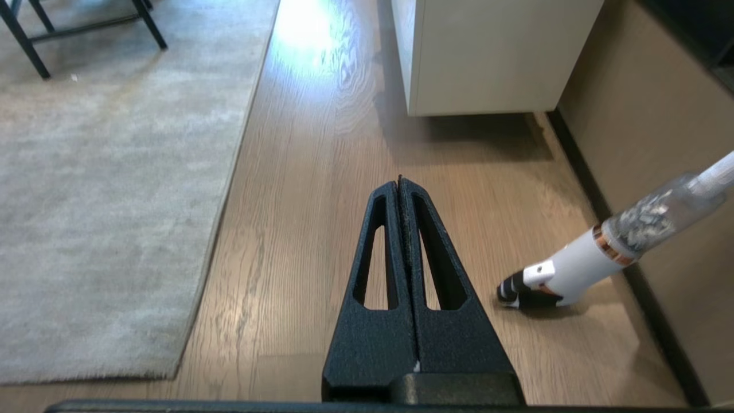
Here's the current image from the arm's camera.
> How far off is the white cabinet seen at (487, 55) from whoever took this picture in cm? Reply in plain English.
I'd estimate 82.1 cm.
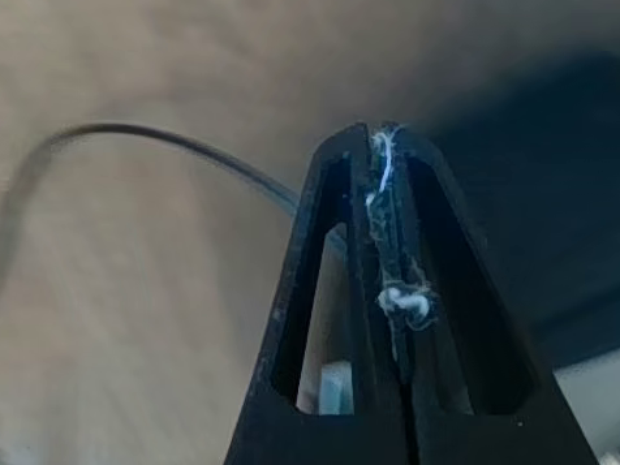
> How far off is point (20, 433) from whoever took this picture in cm? Reply in plain English.
I'd estimate 81.6 cm.
